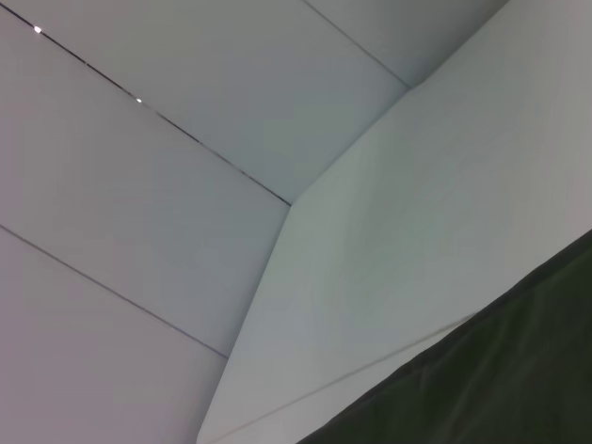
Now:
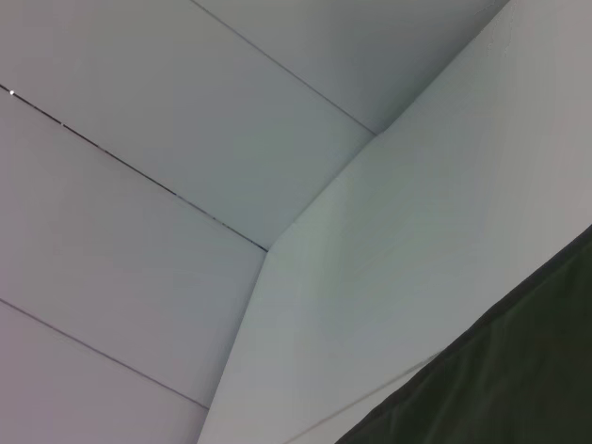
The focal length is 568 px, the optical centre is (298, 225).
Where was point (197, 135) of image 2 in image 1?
[225, 82]
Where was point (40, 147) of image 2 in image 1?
[65, 87]
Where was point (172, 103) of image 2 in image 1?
[201, 47]
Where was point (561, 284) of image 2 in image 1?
out of view
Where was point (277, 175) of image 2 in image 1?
[305, 127]
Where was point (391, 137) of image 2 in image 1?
[427, 91]
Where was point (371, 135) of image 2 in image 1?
[405, 88]
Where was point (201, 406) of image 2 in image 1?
[220, 355]
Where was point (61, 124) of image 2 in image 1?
[87, 65]
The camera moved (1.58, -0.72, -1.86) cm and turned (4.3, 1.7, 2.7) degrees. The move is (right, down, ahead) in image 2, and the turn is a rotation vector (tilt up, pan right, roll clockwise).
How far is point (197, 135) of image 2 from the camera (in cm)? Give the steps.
In image 1: (225, 82)
Lens distortion: small
Without the rotation = (225, 82) rotated by (-4.3, -1.7, -2.7) degrees = (203, 130)
Parallax in x = 203 − 197 = 6 px, too small to triangulate
Depth ≈ 112.7 cm
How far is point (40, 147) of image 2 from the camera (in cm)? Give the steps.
In image 1: (65, 87)
Lens distortion: small
Without the rotation = (65, 87) rotated by (-4.3, -1.7, -2.7) degrees = (43, 141)
Parallax in y = 141 − 147 = -6 px, too small to triangulate
Depth ≈ 111.6 cm
